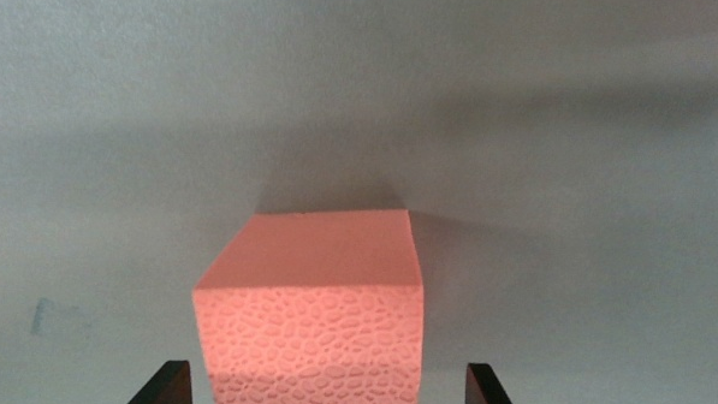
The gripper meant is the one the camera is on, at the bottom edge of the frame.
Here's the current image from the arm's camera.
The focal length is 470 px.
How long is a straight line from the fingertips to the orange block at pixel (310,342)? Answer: 2.1 inches, roughly.
